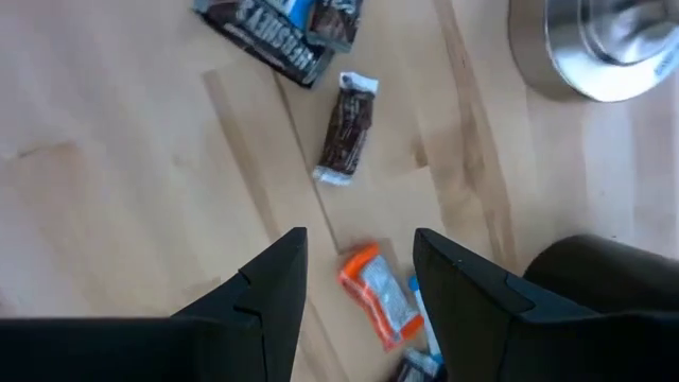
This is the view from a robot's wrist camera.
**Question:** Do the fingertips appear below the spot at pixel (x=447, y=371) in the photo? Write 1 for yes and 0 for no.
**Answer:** 0.

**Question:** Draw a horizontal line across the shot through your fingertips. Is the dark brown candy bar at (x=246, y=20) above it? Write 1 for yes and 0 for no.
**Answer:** 1.

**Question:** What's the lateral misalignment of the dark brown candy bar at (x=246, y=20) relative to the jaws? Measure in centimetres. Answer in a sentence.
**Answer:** Lining my fingers up with the dark brown candy bar at (x=246, y=20) takes a sideways move of 6.4 centimetres to the left.

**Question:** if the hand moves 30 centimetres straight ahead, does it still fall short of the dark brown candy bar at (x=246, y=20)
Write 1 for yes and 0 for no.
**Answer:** 0

